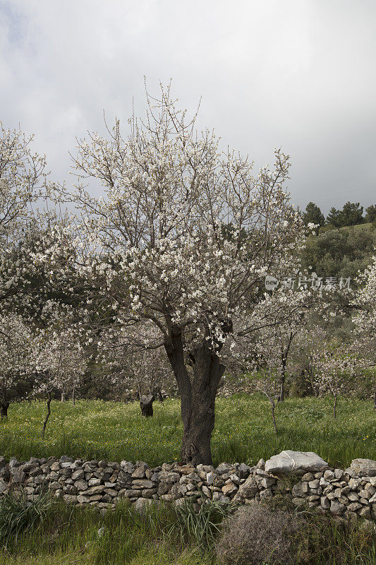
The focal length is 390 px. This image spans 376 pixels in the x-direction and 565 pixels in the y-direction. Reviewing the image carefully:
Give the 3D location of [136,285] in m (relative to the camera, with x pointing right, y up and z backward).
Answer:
(-1.03, -0.06, -7.76)

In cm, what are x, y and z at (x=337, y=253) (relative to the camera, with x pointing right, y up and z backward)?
(2107, 402, -5444)

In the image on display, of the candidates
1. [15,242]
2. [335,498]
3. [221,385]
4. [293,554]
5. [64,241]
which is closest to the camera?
[293,554]

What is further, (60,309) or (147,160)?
(60,309)

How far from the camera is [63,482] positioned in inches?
329

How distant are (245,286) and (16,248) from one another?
679cm

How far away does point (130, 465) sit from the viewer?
28.1 ft

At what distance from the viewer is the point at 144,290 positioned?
8125 millimetres

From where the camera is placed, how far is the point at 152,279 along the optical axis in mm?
8273

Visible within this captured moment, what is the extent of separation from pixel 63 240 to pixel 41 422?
11.1 metres

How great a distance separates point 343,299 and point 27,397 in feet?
72.0

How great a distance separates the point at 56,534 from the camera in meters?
6.98

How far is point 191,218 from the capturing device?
951 centimetres

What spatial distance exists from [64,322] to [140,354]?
5.82m

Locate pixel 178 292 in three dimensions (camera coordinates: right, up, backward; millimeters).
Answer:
(-199, -206, -8367)

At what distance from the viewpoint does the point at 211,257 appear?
27.9 feet

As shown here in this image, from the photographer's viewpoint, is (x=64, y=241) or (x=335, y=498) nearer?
(x=335, y=498)

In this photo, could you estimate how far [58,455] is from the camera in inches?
378

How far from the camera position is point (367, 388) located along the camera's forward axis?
73.6 feet

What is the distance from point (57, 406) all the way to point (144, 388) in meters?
5.03

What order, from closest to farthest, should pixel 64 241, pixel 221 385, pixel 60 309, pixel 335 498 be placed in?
pixel 335 498
pixel 64 241
pixel 60 309
pixel 221 385

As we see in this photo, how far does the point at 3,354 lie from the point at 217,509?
1494 centimetres
